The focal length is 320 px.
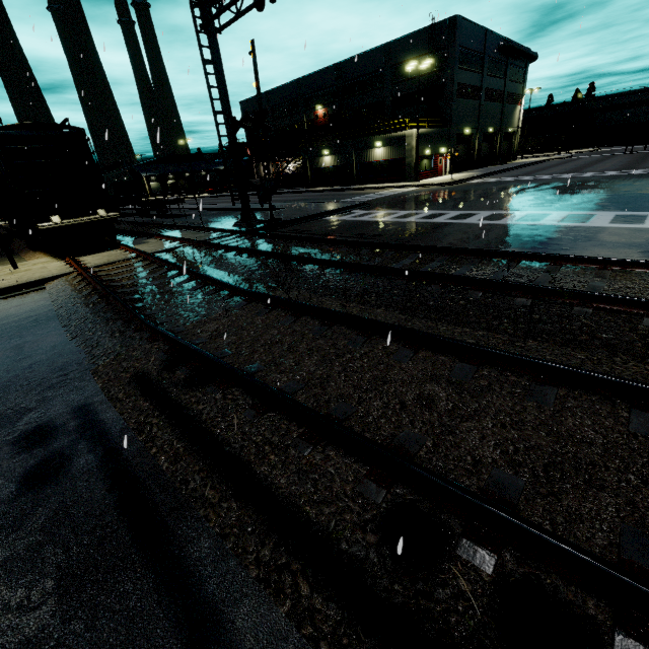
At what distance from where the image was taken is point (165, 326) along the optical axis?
648 cm

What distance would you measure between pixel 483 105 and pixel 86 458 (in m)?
53.4

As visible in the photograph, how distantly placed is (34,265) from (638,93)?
114352mm

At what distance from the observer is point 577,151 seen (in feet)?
209

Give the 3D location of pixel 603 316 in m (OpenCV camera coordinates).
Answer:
(4.10, -0.11, 4.76)

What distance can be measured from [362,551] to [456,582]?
2.02 ft

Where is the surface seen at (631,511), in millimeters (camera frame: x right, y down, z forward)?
(2164, 1320, 2289)

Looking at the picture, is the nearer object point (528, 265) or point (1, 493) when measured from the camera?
point (1, 493)

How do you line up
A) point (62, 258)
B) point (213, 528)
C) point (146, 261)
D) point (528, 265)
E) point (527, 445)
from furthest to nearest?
point (62, 258)
point (146, 261)
point (528, 265)
point (527, 445)
point (213, 528)

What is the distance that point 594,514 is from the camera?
7.54 feet

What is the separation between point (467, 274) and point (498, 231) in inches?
213

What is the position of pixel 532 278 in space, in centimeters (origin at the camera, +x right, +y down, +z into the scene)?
(417, -92, 649)

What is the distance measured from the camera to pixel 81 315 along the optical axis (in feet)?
25.1

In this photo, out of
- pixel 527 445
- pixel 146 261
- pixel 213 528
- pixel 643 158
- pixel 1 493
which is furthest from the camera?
pixel 643 158

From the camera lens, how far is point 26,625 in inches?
88.0

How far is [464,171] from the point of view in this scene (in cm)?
4144

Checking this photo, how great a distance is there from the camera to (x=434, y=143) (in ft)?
118

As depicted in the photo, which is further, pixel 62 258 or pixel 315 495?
pixel 62 258

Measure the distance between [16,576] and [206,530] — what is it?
57.1 inches

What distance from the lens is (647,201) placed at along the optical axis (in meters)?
13.2

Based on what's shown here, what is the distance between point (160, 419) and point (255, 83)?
16.2 metres

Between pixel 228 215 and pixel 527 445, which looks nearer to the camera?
pixel 527 445

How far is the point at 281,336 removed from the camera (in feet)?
18.0
